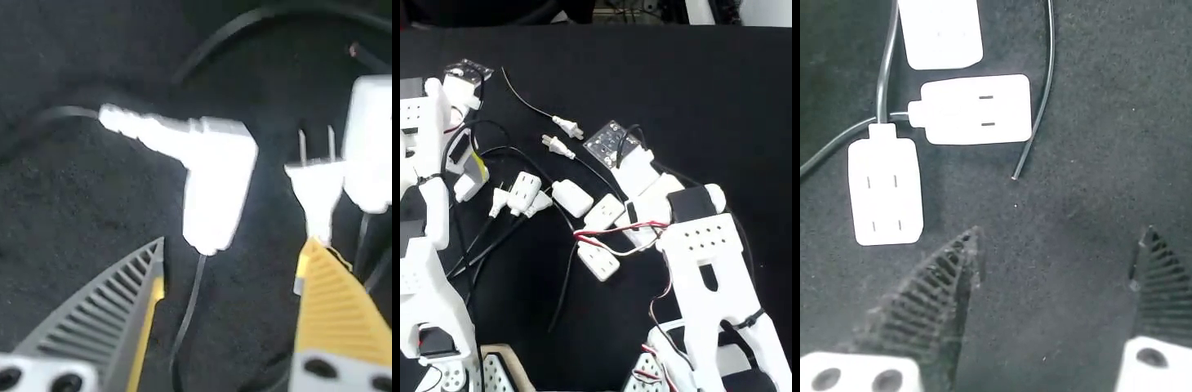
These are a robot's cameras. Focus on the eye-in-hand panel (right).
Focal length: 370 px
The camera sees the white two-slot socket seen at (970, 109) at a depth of 169 millimetres.
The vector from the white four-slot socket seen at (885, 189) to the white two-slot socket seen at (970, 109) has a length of 54 millimetres.
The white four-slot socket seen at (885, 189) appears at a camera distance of 174 millimetres.
